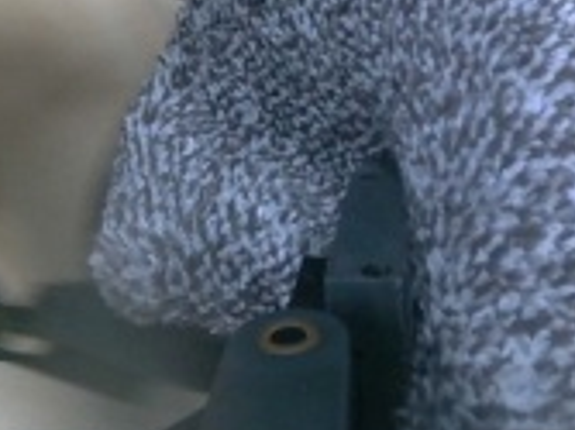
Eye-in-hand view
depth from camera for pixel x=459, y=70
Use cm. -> 8.2 cm
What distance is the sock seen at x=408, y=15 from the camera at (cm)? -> 8.6 cm
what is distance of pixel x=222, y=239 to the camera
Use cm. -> 9.5 cm
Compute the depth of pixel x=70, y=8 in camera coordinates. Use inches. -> 7.8 in
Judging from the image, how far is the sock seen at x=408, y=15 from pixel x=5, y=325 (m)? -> 0.075 m
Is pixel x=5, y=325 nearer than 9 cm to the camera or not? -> no
